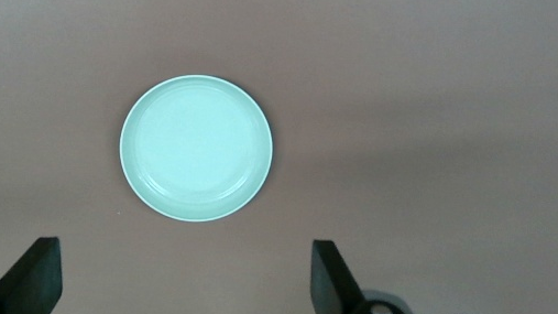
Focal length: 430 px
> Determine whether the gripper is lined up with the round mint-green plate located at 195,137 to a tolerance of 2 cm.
no
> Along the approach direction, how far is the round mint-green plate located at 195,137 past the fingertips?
The fingertips would come level with the round mint-green plate located at 195,137 after a forward move of 40.7 cm.
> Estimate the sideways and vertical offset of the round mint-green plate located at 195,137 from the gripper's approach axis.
To line the gripper up with the round mint-green plate located at 195,137 in its own frame, it should move 1.6 cm to the left and 4.5 cm down.
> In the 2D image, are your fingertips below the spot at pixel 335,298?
No.
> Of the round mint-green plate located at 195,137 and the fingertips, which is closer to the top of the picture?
The round mint-green plate located at 195,137 is nearer the top of the picture than the fingertips.
